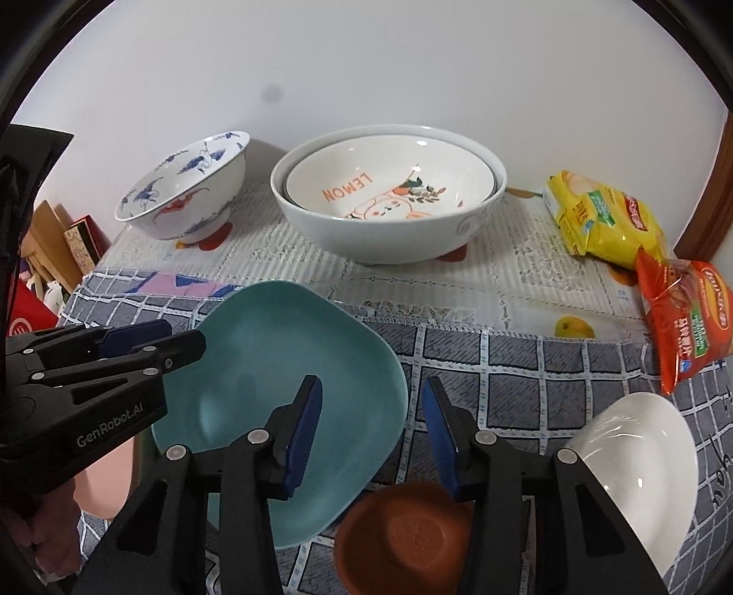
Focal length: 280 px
**Question:** What is the true 3D distance from the teal plate @ (274, 389) to the point at (566, 412)?
**Answer:** 7.5 inches

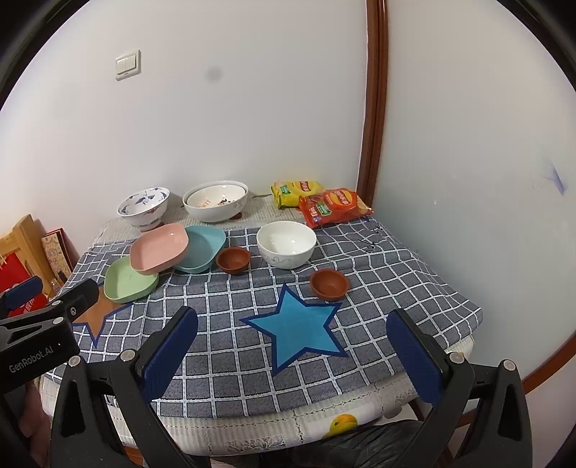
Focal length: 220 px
**Question:** What is the true 3D distance from the large white bowl @ (215, 200) to the pink plate @ (158, 246)?
**Answer:** 10.9 inches

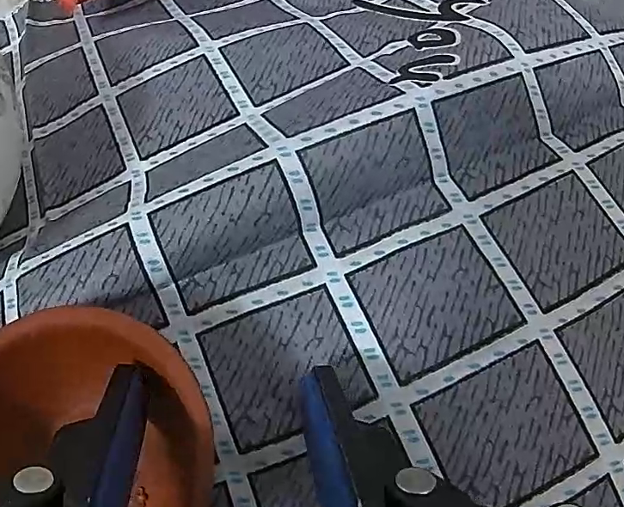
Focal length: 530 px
**Question:** What is the true 3D distance from the point at (572, 454) to the point at (258, 505)?
**Answer:** 3.0 inches

